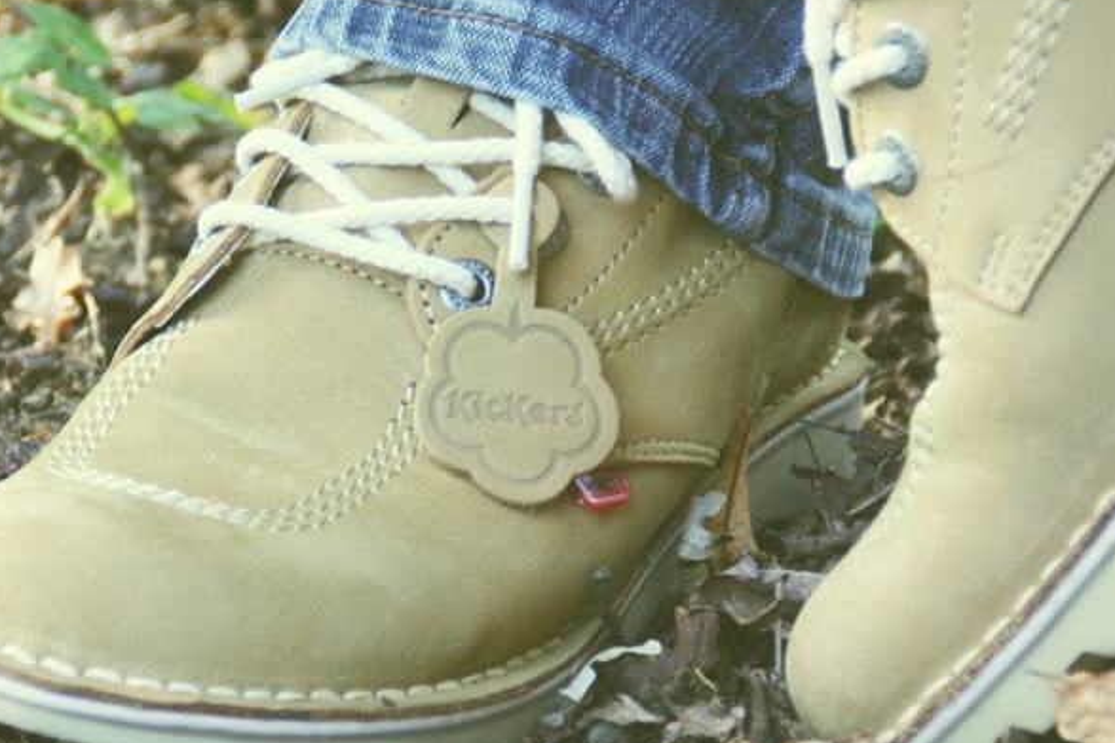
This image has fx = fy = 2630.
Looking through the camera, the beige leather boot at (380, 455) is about 61.7 cm away.
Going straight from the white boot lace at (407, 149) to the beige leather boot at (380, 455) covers 7.6 cm.
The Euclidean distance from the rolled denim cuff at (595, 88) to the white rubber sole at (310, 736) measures 17.0 cm.
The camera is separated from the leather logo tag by 62.3 cm.
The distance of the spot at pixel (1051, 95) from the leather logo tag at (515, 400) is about 14.1 cm.
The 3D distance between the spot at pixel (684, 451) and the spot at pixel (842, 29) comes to 11.7 cm.
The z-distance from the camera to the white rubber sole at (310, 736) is 58.7 cm.
